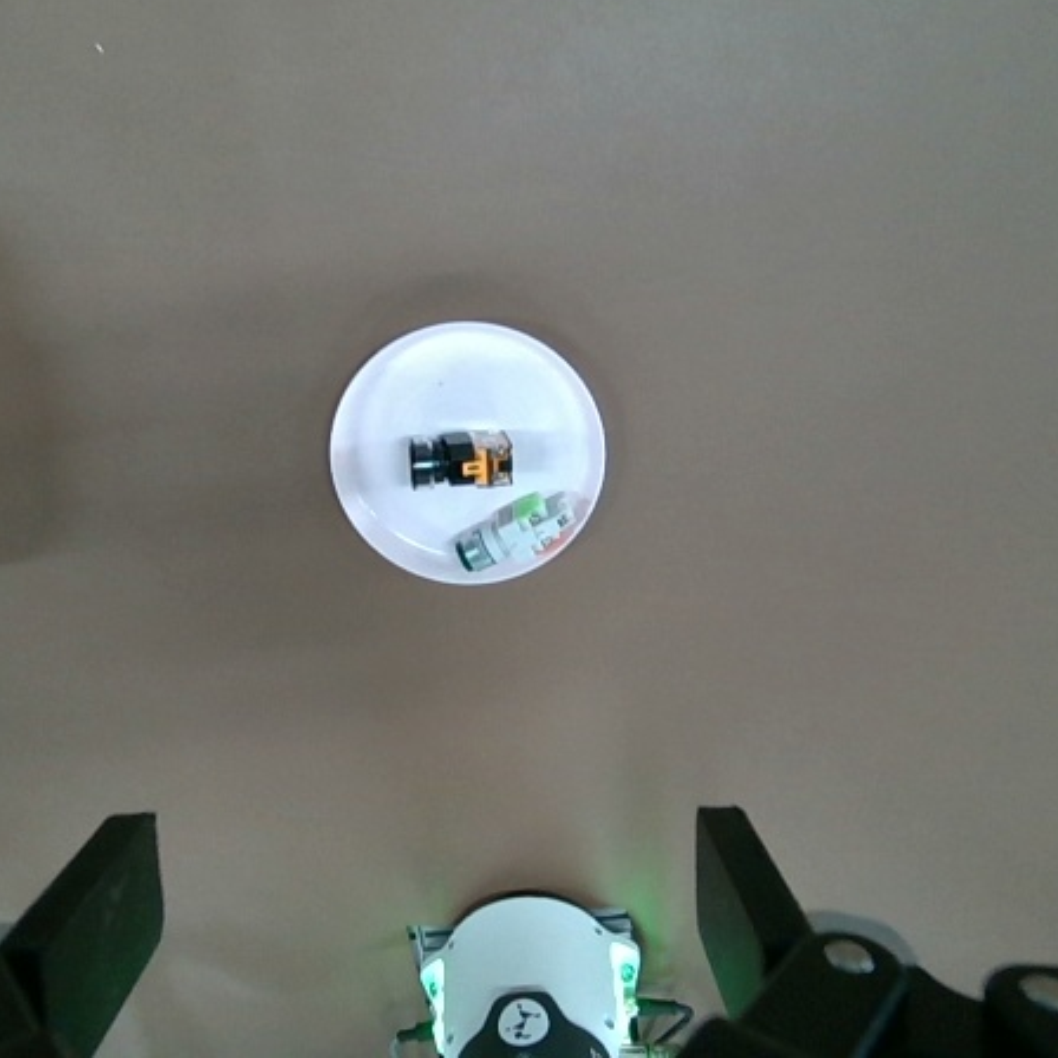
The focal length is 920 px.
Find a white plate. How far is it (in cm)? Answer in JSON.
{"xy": [459, 374], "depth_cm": 60.7}
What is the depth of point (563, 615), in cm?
67.6
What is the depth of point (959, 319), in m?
0.598
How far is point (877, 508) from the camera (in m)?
0.645
